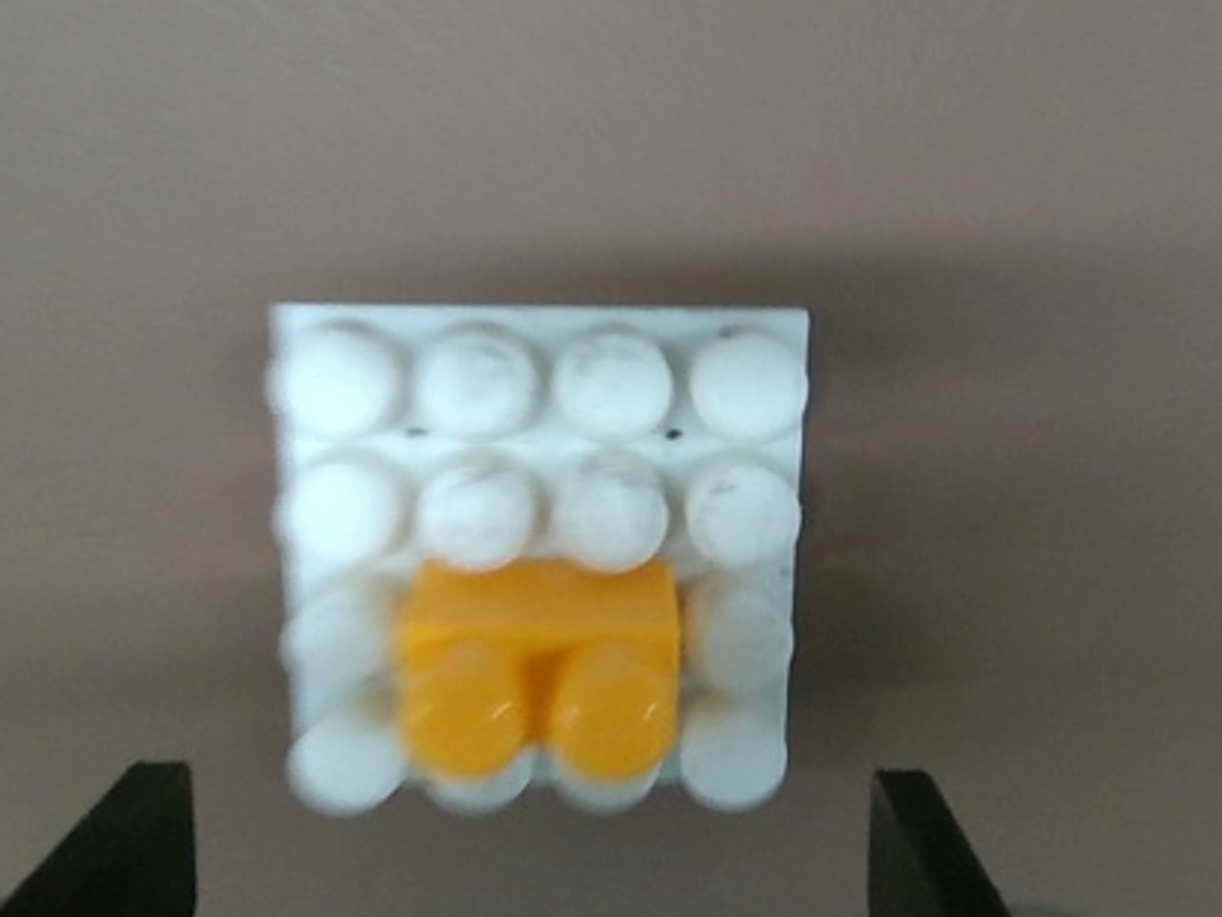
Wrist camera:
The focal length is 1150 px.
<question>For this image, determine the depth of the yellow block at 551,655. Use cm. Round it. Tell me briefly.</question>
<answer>The camera is separated from the yellow block at 551,655 by 25 centimetres.</answer>
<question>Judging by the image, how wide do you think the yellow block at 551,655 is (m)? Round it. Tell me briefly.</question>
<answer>The breadth of the yellow block at 551,655 is about 0.04 metres.</answer>
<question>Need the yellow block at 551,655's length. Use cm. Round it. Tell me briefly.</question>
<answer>At its longest, the yellow block at 551,655 measures roughly 6 centimetres.</answer>
